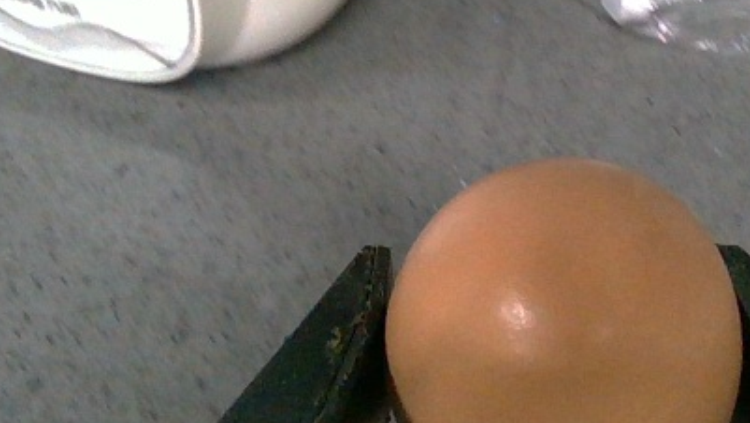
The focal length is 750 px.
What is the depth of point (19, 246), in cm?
28.6
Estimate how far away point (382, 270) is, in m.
0.091
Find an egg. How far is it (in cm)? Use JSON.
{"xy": [565, 334], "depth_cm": 7.7}
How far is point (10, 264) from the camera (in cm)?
28.0
